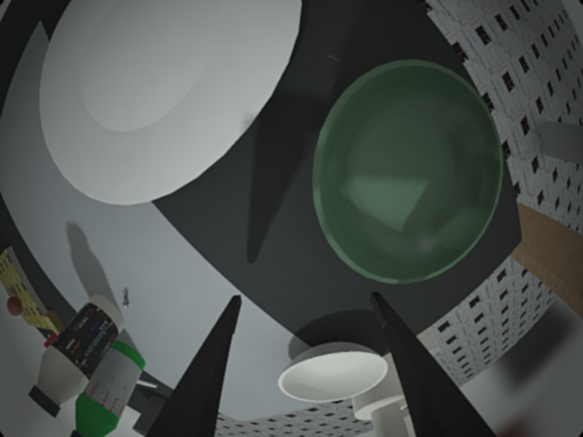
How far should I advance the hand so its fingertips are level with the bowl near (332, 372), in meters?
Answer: 0.016 meters
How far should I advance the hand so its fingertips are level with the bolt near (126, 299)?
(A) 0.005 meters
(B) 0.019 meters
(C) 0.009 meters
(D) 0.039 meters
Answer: (B)
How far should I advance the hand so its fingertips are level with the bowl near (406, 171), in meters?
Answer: 0.019 meters
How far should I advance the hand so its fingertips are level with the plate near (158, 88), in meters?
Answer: 0.020 meters
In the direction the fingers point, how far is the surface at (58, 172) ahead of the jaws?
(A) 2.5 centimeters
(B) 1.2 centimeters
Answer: (A)
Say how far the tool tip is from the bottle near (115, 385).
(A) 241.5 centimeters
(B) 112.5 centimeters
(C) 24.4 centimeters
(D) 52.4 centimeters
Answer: (C)
